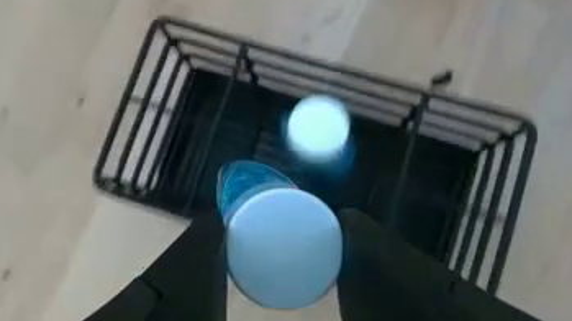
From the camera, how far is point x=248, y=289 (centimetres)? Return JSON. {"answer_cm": 9.2}
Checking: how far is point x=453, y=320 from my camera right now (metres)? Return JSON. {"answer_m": 0.066}
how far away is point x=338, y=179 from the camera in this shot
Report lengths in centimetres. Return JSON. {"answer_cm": 27.4}
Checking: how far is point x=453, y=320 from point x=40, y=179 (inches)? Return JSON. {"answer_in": 11.3}
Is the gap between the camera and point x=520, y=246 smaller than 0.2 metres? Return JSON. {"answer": false}
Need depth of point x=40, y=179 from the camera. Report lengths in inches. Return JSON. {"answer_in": 11.8}
